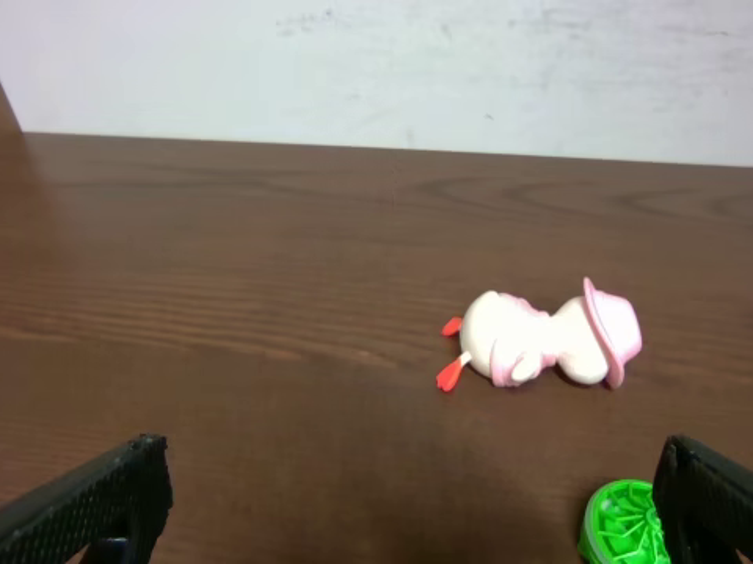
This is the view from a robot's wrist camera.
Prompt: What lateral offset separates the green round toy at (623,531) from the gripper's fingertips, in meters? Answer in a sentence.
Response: The sideways correction needed to align the end effector with the green round toy at (623,531) is 0.095 m right.

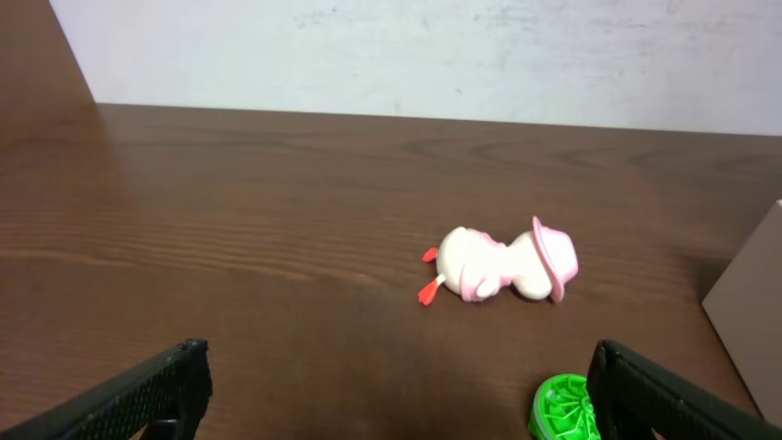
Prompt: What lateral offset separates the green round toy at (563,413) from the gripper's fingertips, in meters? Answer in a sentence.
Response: The sideways correction needed to align the end effector with the green round toy at (563,413) is 0.095 m right.

